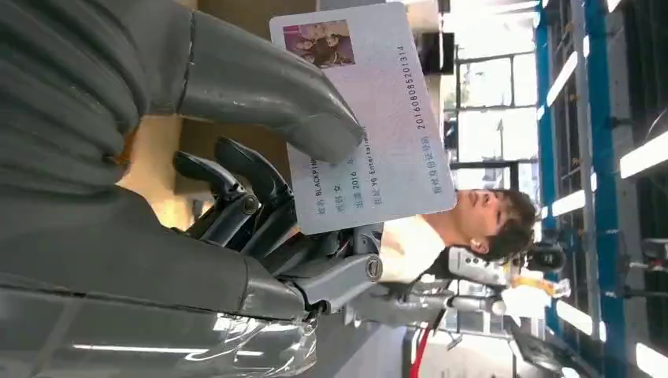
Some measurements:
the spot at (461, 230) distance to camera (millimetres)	883
